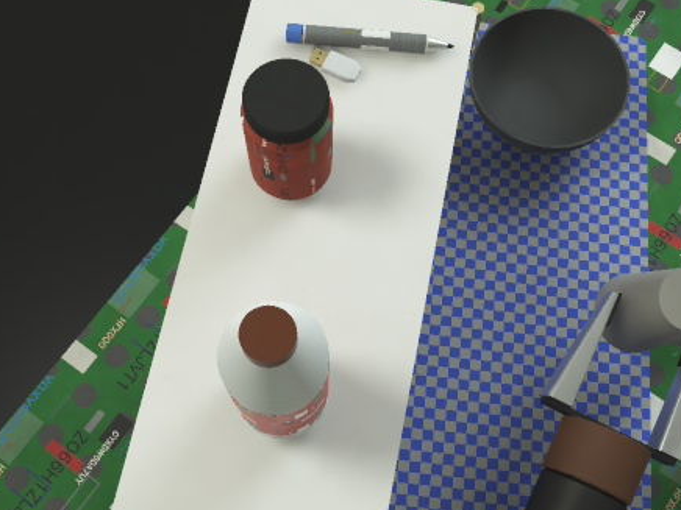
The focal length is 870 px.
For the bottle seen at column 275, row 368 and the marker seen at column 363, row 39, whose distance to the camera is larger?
The marker.
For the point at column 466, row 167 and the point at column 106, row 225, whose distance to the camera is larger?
The point at column 106, row 225.
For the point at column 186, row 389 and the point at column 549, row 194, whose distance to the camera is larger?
The point at column 549, row 194.
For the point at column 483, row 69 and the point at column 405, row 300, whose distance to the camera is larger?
The point at column 483, row 69.
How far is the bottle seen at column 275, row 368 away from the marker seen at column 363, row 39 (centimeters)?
31.6 centimeters.
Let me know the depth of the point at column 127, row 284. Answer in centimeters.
87.9 centimeters.
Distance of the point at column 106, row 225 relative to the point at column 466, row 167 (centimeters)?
107.4 centimeters.
